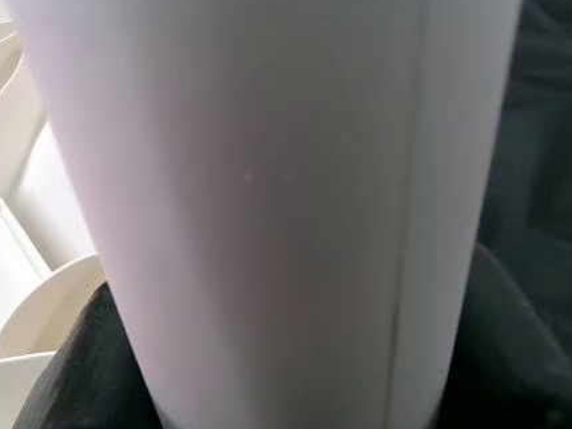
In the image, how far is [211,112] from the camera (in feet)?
0.151

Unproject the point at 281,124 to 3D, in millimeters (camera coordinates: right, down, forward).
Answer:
(0, -8, 47)

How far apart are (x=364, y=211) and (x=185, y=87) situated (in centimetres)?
2.1

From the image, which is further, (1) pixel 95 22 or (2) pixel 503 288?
(2) pixel 503 288

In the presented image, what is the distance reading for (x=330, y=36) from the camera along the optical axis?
0.044 meters

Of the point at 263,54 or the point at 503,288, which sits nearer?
the point at 263,54

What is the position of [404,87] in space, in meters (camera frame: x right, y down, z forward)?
(0.010, -0.011, 0.048)

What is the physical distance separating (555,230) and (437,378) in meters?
0.219

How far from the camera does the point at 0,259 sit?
0.203 meters

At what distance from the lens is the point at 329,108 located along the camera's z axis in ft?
0.155

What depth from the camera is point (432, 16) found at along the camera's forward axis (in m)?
0.046

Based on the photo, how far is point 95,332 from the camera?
63mm

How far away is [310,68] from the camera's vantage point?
45 mm

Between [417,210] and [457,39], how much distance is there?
0.66 inches

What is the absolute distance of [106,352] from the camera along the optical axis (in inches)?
2.38

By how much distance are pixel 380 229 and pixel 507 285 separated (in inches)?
0.84

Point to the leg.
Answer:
[271,154]
